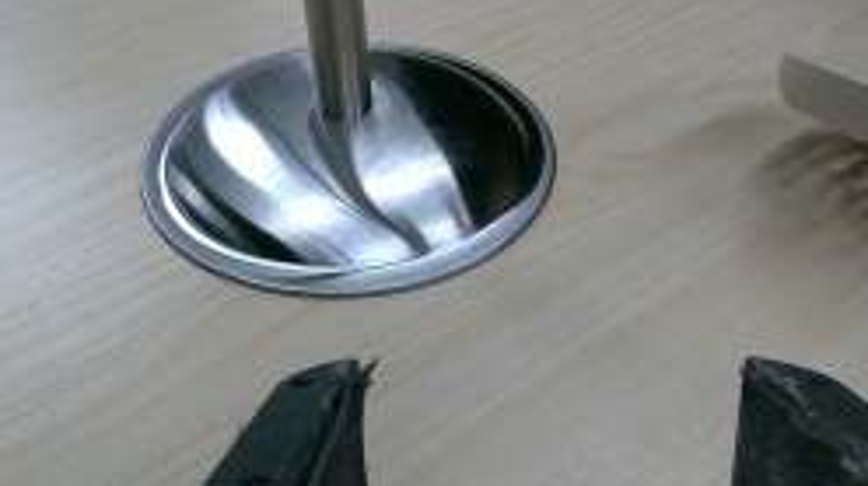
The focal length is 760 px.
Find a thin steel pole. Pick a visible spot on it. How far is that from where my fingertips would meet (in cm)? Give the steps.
Where the fingertips would meet: pixel (555, 410), depth ≈ 11.4 cm
Thin steel pole: pixel (351, 71), depth ≈ 24.6 cm
Ahead = object depth - fingertip depth = 24.6 - 11.4 = 13.2 cm
Right of the fingertips ≈ -5.4 cm
Down from the fingertips ≈ -10.1 cm
Distance = √(ahead² + right² + down²) = √(13.2² + (-5.4)² + (-10.1)²) = 17.5 cm
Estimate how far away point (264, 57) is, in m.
0.299
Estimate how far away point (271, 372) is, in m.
0.208
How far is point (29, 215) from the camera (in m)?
0.245
